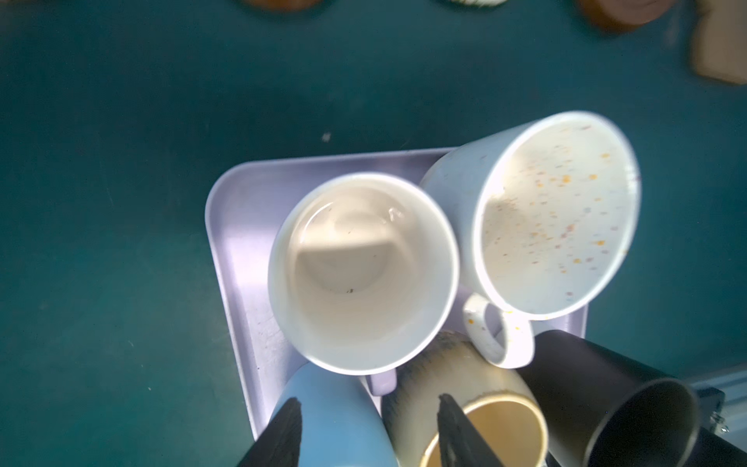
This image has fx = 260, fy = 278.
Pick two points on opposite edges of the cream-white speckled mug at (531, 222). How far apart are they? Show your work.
Actual size ~ 9.2 cm
Opposite edges: (461, 252), (639, 176)
Size in pixels = sqrt((639 - 461)**2 + (252 - 176)**2) = 194 px
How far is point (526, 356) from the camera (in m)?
0.144
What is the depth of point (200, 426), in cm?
20.8
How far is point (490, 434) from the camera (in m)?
0.186
